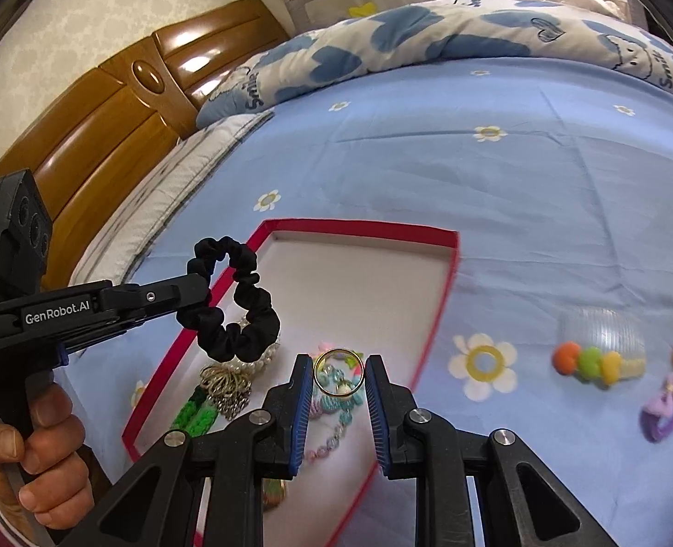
[request] Range to the point at (550, 279)? Report lengths in m. No need to be exact.
[reply] 0.17 m
[request] i need the depth for the point at (550, 232)
Report lengths in m. No need to be exact.
[reply] 0.19 m
[request] Determine the distance from the point at (497, 303) to the point at (550, 232). Report lengths in m. No need to be exact.
[reply] 0.09 m
[request] Which is the far one, the point at (334, 186) or the point at (497, 303)?
[reply] the point at (334, 186)
[request] Can you tell me whether the point at (470, 218) or the point at (222, 142) is closer to the camera?
[reply] the point at (470, 218)
